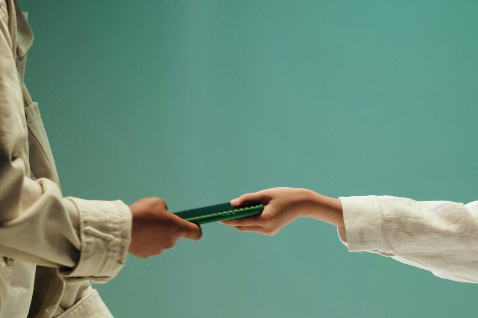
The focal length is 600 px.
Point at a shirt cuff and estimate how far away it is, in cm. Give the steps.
Location: (101, 240)
Endpoints: (93, 280), (108, 201)
Apparent span = √((108 − 93)² + (280 − 201)²) = 80 px
True span ≈ 10.5 cm
Distance from the camera = focal length × true span ÷ apparent span = 600 × 10.5 ÷ 80 = 78.8 cm
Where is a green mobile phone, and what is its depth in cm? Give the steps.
Location: (218, 212)
Endpoints: (174, 213), (263, 209)
Apparent span = √((263 − 174)² + (213 − 209)²) = 89 px
True span ≈ 14.3 cm
Distance from the camera = focal length × true span ÷ apparent span = 600 × 14.3 ÷ 89 = 96.4 cm
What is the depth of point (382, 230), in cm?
103.8
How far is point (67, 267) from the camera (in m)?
0.782
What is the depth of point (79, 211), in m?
0.776
